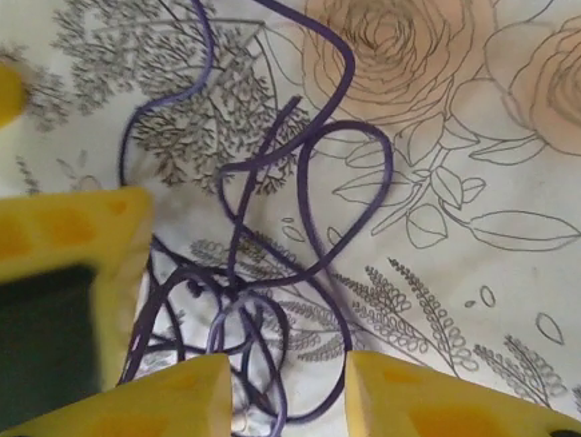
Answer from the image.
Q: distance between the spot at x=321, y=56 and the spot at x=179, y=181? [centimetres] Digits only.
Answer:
4.8
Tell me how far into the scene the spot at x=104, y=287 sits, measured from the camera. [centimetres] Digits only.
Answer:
8.7
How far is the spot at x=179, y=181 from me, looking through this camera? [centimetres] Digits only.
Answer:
13.4
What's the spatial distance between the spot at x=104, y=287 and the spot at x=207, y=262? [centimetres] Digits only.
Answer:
4.9
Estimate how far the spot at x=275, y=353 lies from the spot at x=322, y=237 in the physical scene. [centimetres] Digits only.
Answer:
3.3
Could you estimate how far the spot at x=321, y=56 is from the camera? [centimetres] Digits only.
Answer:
11.4
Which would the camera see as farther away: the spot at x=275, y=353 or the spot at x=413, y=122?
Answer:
spot at x=275, y=353
